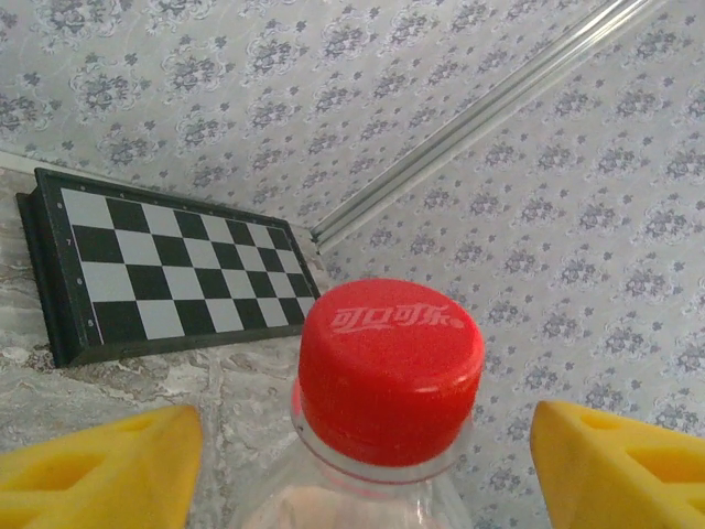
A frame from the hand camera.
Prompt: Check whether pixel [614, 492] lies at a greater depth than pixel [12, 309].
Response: no

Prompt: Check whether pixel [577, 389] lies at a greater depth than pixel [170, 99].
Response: yes

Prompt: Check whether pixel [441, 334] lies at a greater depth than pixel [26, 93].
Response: no

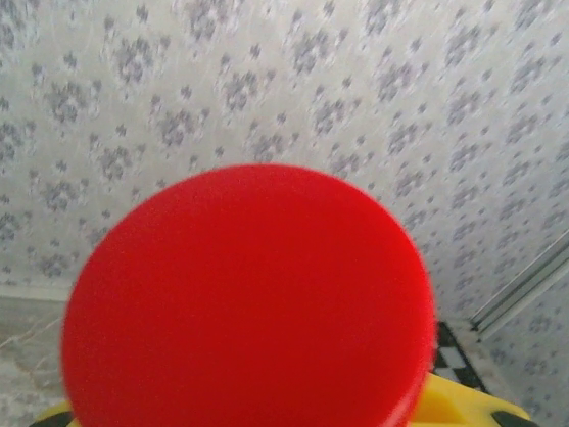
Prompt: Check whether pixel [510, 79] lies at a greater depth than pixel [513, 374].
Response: no

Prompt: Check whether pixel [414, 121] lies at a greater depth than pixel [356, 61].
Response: yes

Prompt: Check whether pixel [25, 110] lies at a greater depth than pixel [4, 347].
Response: no

